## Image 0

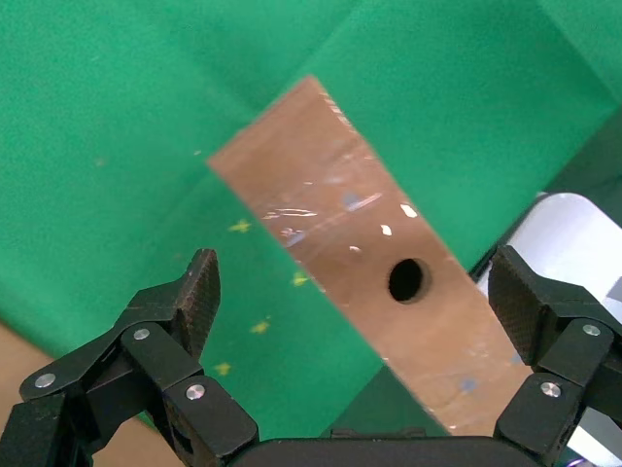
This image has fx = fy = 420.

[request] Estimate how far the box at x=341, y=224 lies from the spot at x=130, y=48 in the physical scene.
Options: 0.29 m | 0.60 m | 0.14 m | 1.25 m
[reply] 0.29 m
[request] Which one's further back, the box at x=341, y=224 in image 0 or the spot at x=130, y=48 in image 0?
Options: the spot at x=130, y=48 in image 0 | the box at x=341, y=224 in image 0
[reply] the spot at x=130, y=48 in image 0
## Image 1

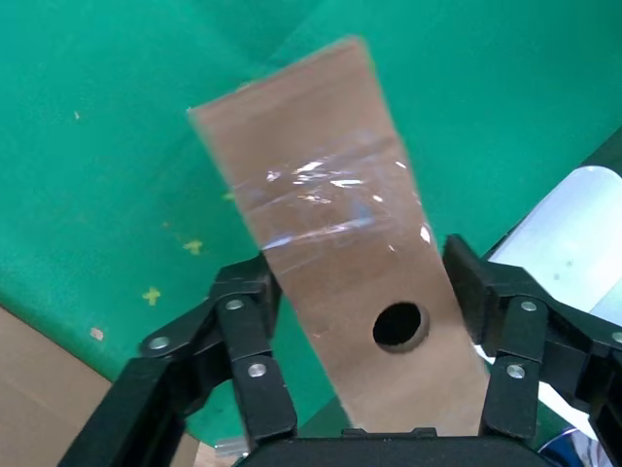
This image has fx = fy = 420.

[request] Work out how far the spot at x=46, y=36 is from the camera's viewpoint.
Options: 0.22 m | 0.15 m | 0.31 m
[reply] 0.31 m
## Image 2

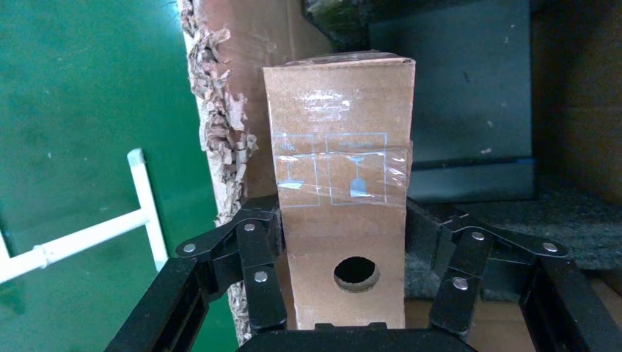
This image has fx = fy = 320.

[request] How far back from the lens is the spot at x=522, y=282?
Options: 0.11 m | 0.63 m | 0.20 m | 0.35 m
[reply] 0.11 m
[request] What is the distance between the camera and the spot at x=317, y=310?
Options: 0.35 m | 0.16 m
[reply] 0.16 m
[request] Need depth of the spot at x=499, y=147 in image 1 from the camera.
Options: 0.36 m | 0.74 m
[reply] 0.36 m
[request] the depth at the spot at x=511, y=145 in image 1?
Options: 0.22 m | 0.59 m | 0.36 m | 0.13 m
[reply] 0.36 m
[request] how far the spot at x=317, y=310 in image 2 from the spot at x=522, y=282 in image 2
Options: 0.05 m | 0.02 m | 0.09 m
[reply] 0.09 m
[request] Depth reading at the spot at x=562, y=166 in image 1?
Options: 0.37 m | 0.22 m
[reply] 0.37 m
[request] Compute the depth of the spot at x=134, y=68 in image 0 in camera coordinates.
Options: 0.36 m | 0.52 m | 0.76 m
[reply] 0.36 m
